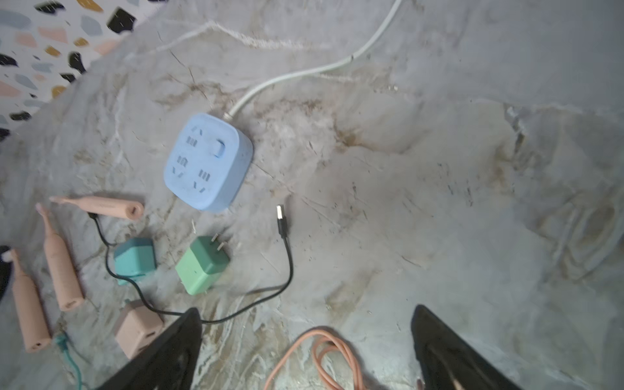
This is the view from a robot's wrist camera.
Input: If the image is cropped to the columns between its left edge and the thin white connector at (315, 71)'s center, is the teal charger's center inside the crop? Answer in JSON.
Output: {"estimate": "yes"}
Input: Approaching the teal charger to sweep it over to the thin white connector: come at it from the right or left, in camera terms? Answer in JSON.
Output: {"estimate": "left"}
